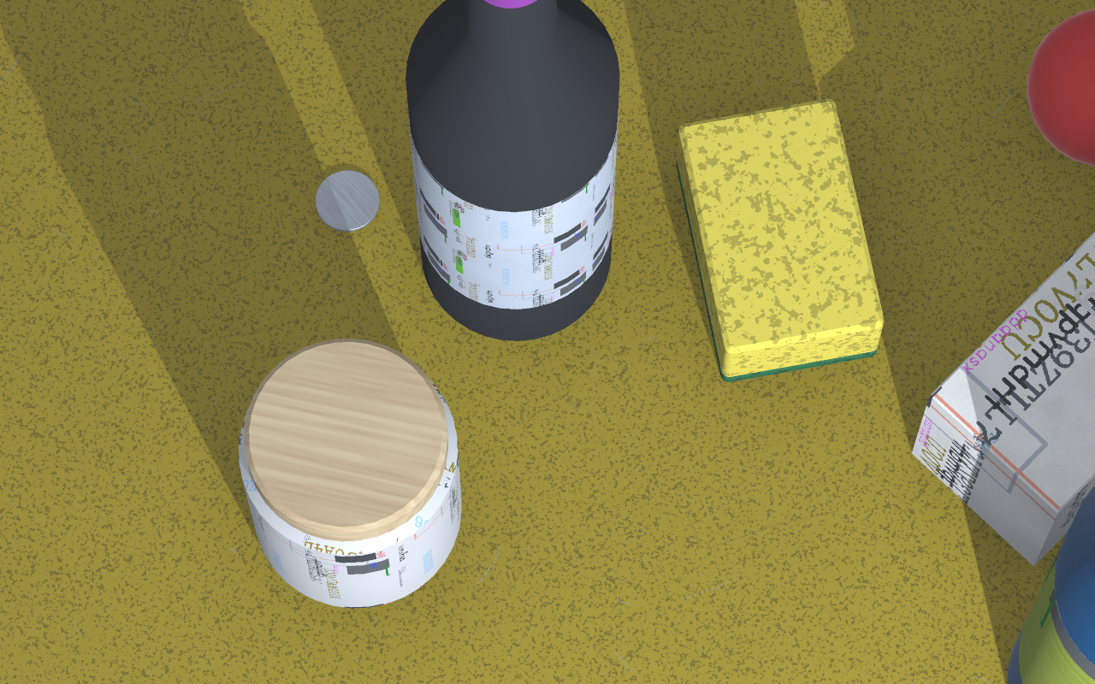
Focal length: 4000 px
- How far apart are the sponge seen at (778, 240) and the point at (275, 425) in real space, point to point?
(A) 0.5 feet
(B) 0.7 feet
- B
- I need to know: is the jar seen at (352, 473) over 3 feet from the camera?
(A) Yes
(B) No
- A
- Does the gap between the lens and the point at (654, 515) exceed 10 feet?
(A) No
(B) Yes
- A
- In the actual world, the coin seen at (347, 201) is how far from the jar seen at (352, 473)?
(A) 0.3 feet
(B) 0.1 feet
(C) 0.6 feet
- C
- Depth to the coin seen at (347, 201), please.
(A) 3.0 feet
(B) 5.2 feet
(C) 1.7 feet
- B
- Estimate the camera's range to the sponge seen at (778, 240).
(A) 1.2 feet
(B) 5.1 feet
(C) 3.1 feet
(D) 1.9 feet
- B
